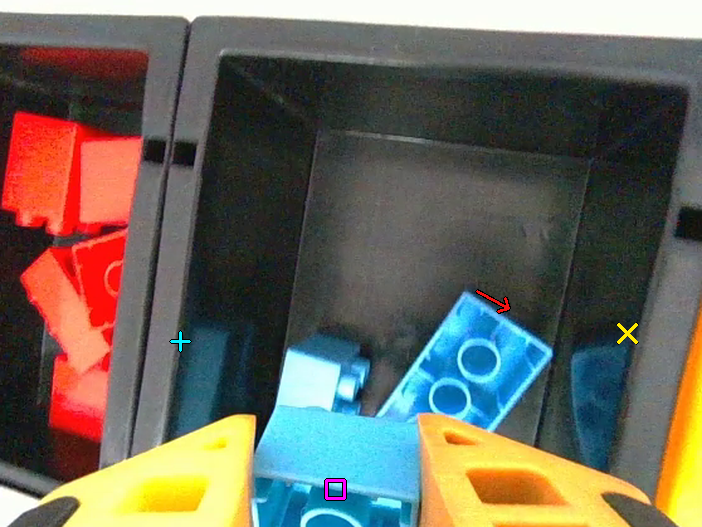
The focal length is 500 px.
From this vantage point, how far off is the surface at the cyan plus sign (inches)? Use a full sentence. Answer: The camera is separated from the surface at the cyan plus sign by 5.0 in.
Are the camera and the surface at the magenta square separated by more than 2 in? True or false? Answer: True
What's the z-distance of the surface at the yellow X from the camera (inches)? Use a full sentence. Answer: The z-distance from the camera to the surface at the yellow X is 4.3 in.
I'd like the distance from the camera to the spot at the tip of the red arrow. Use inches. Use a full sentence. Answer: Seen from the camera, the spot at the tip of the red arrow lies at a depth of 7.0 in.
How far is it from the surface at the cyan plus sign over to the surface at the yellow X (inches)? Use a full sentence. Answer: distance from the surface at the cyan plus sign to the surface at the yellow X is roughly 4.1 in
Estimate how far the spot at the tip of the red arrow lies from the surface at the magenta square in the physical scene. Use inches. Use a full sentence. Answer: The vector from the surface at the magenta square to the spot at the tip of the red arrow has a length of 4.4 in.
